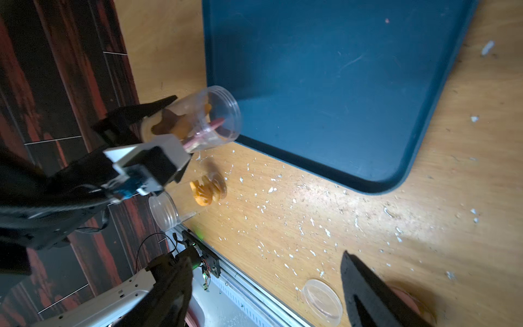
The forward distance from the fingertips along the approach axis to the dark blue plastic tray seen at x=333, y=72 is 5.9 inches.
The side-to-side move that centers the gripper on the dark blue plastic tray is 2.8 inches right.
In tool coordinates, the vertical delta from the gripper's pointing axis to the dark blue plastic tray is 3.2 inches up.
